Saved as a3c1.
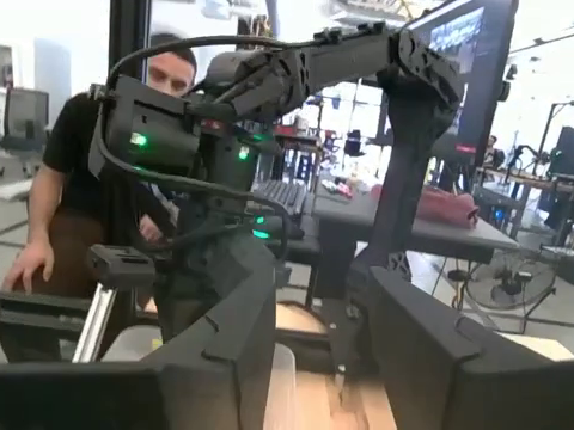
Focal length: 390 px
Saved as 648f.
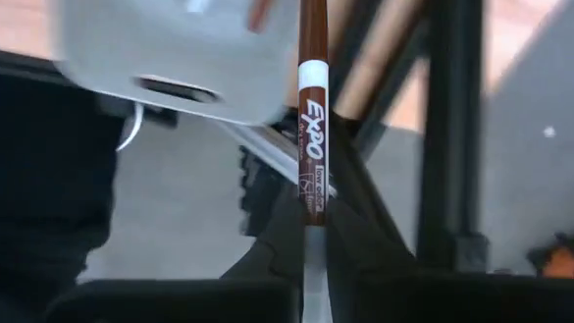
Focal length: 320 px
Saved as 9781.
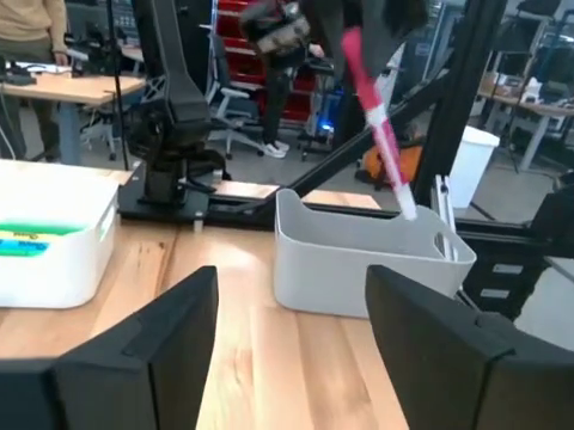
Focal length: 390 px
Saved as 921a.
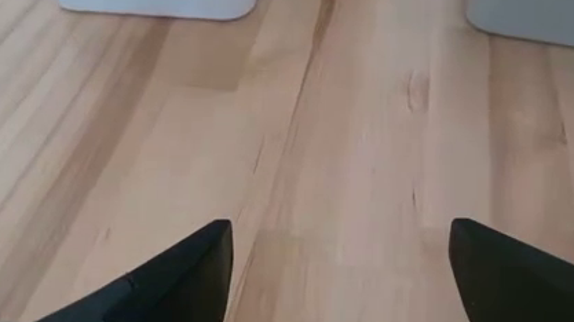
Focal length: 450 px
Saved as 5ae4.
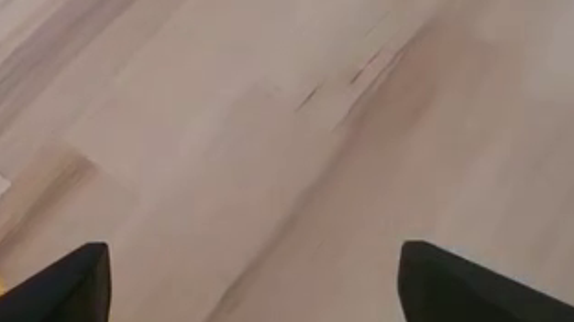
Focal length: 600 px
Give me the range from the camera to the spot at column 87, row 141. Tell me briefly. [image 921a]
About 312 millimetres from the camera.
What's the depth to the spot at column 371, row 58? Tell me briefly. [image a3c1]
About 383 millimetres.
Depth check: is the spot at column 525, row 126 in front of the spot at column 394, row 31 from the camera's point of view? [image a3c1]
No.
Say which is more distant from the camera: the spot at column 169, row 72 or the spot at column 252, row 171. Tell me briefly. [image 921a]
I think the spot at column 169, row 72.
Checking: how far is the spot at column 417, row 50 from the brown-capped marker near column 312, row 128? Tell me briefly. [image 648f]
My estimate is 232 millimetres.
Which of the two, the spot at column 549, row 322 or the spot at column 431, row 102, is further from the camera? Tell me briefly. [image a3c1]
The spot at column 549, row 322, by depth.
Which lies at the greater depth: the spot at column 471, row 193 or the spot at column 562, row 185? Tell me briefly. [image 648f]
The spot at column 562, row 185 is deeper.
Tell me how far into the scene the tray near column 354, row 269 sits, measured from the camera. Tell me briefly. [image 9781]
Looks like 368 millimetres.
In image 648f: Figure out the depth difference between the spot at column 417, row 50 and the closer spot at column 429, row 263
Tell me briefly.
By about 129 millimetres.
